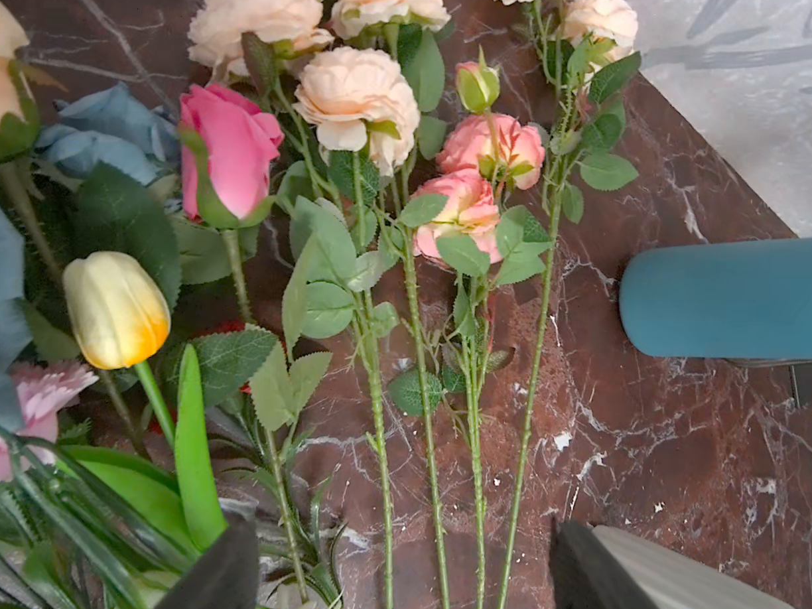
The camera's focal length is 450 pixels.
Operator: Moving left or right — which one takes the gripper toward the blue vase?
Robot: Right.
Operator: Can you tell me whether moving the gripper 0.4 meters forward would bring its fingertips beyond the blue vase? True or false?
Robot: True.
